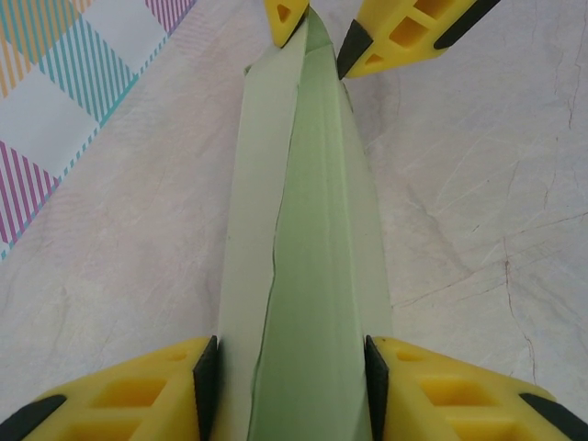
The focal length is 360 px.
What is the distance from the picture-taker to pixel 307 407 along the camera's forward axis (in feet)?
0.25

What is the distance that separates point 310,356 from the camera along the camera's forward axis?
8.1 cm

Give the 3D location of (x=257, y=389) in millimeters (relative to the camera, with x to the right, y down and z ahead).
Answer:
(-7, 37, 79)

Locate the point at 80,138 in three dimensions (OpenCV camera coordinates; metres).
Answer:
(-0.255, -0.102, 0.437)

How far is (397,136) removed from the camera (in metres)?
0.24

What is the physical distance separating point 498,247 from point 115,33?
500 millimetres

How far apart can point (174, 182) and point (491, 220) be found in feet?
0.79

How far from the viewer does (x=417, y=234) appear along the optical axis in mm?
198

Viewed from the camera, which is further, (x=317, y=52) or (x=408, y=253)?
(x=408, y=253)

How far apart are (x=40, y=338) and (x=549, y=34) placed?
0.42 metres

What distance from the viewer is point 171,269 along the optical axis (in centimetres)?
25.8

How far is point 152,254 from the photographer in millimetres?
274

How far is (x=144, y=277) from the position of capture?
0.26m

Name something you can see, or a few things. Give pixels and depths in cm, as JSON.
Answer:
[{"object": "paper box", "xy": [312, 230], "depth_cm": 9.6}]

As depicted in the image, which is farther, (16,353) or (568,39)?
(16,353)

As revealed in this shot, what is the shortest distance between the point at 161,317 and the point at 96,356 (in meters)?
0.05

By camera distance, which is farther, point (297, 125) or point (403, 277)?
point (403, 277)

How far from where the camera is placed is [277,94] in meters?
0.13
